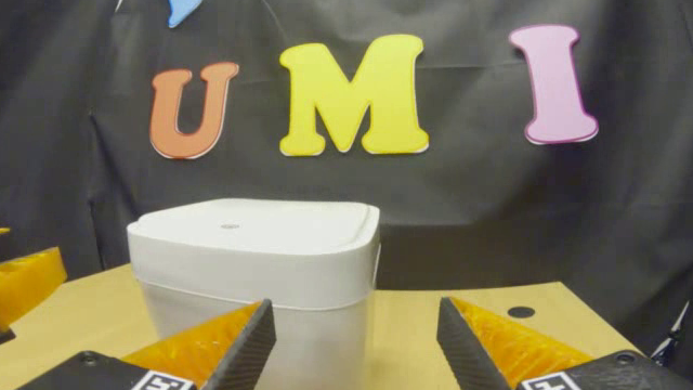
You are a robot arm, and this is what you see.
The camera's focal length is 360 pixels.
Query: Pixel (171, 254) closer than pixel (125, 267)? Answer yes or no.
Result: yes
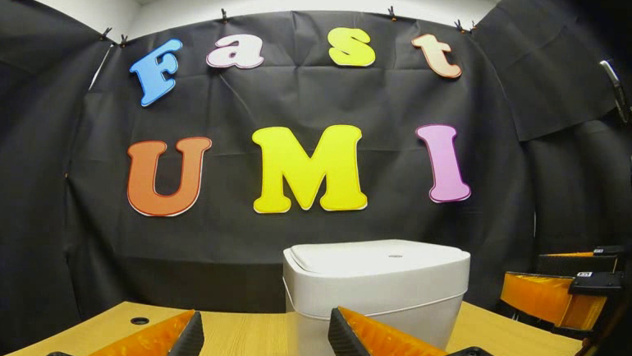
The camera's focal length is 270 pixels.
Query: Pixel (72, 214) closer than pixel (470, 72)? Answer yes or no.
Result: yes
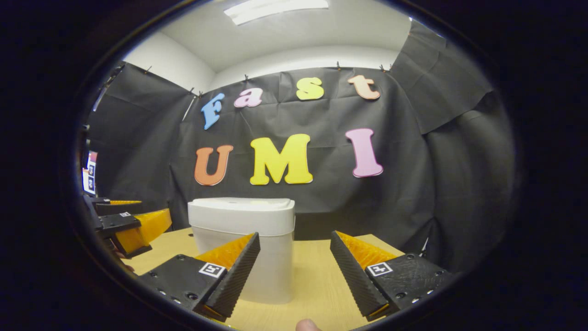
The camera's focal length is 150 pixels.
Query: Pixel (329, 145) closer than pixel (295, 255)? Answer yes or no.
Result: no
